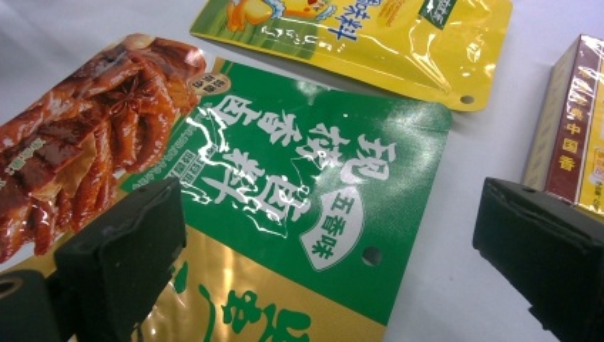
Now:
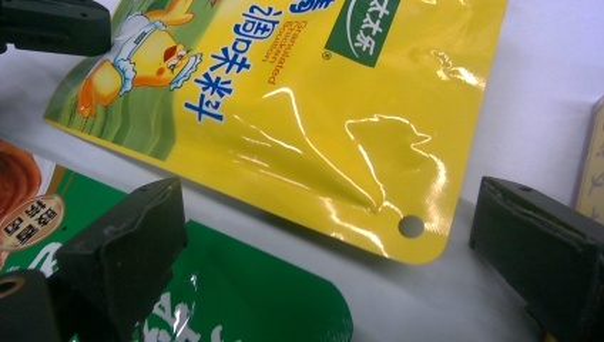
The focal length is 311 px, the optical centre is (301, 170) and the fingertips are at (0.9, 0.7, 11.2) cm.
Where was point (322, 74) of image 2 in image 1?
[417, 27]
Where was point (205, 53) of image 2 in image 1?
[339, 5]
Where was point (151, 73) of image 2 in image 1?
[299, 9]
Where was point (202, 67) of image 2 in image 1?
[339, 12]
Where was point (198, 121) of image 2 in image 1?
[337, 39]
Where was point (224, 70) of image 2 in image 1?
[353, 16]
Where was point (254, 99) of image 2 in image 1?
[378, 32]
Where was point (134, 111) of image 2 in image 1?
[282, 30]
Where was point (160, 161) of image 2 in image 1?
[305, 59]
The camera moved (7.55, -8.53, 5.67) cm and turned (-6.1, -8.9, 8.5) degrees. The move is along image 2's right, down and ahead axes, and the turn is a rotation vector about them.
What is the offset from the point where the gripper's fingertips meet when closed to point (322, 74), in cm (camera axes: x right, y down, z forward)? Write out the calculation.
Same point in image 1: (417, 27)
Lens distortion: small
Without the rotation = (417, 27) rotated by (6.1, 8.9, -8.5) degrees = (456, -50)
Shift in x = 456 − 322 = 134 px
Pixels from centre = 456 − 301 = 155 px
Depth = (focal length × move right − pixels from centre × move ahead) ÷ shift = (311 × 7.55 − 155 × 5.67) ÷ 134 = (2348.05 − 878.85) ÷ 134 = 1469.2 ÷ 134 = 11.0 cm
Right of the camera = (x − centre x) × depth ÷ focal length = (322 − 301) × 11.0 ÷ 311 = 0.7 cm
Down from the camera = (y − centre y) × depth ÷ focal length = (74 − 170) × 11.0 ÷ 311 = -3.4 cm
Offset = (right, down, depth) − fingertips = (0.7, -3.4, 11.0) − (0.9, 0.7, 11.2) = (-0.2, -4.1, -0.2) cm
If I closed now, would that point be between the fingertips? no
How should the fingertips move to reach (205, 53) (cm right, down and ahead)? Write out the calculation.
Same point in image 1: (339, 5)
Lens distortion: small
Without the rotation = (339, 5) rotated by (6.1, 8.9, -8.5) degrees = (363, -53)
Shift in x = 363 − 205 = 158 px
Pixels from centre = 363 − 301 = 62 px
Depth = (focal length × move right − pixels from centre × move ahead) ÷ shift = (311 × 7.55 − 62 × 5.67) ÷ 158 = (2348.05 − 351.54) ÷ 158 = 1996.51 ÷ 158 = 12.6 cm
Right of the camera = (x − centre x) × depth ÷ focal length = (205 − 301) × 12.6 ÷ 311 = -3.9 cm
Down from the camera = (y − centre y) × depth ÷ focal length = (53 − 170) × 12.6 ÷ 311 = -4.7 cm
Offset = (right, down, depth) − fingertips = (-3.9, -4.7, 12.6) − (0.9, 0.7, 11.2) = (-4.8, -5.4, 1.4) cm
If I closed now, would that point be between the fingertips? no
